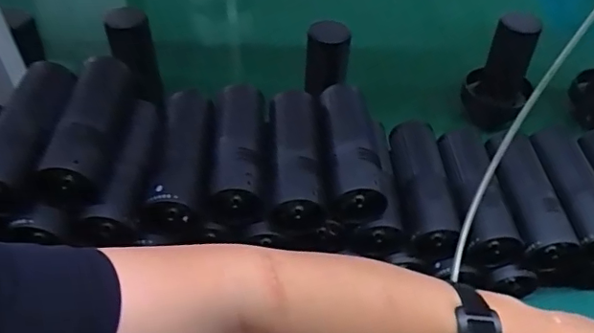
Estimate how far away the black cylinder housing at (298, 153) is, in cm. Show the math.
Opposite edges: (298, 91), (298, 233)
Real size ≈ 14.9 cm
Size in the image = 233 − 91 = 142 px
Focal length ≈ 540 px
Distance = focal length × real size / size in the image = 540 × 14.9 / 142 = 56.7 cm
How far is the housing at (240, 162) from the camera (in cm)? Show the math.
Opposite edges: (242, 84), (233, 224)
Real size ≈ 14.8 cm
Size in the image = √((242 − 233)² + (224 − 84)²) = 140 px
Distance = focal length × real size / size in the image = 540 × 14.8 / 140 = 57.1 cm
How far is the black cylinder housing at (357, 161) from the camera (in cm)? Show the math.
Opposite edges: (340, 83), (363, 222)
Real size ≈ 14.9 cm
Size in the image = √((363 − 340)² + (222 − 83)²) = 141 px
Distance = focal length × real size / size in the image = 540 × 14.9 / 141 = 57.1 cm
